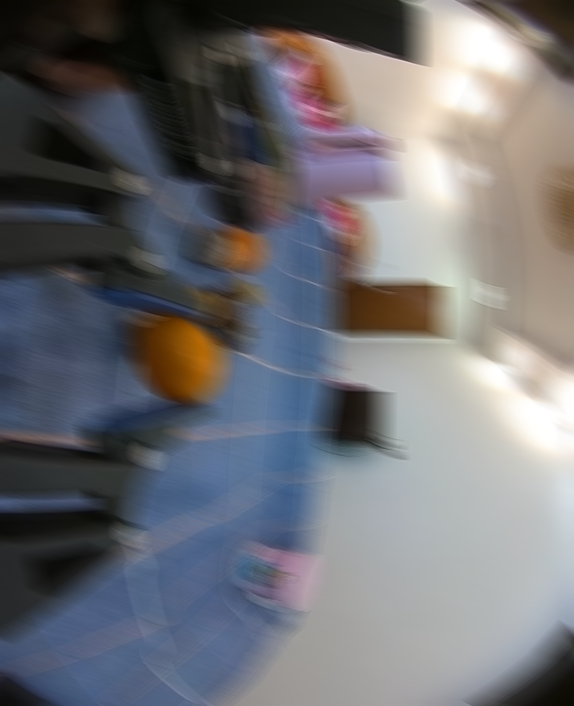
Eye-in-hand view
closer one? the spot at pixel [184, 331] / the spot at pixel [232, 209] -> spot at pixel [184, 331]
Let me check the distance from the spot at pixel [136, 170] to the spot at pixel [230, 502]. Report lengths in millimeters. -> 337
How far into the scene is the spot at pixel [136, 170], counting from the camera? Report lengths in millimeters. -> 146
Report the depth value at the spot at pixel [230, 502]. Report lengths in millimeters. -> 278
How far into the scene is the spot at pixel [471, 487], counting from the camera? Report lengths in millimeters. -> 1085
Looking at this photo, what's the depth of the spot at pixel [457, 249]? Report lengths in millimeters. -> 3389
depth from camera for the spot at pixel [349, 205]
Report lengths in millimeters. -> 3357
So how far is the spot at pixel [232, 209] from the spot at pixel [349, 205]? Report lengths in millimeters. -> 3998
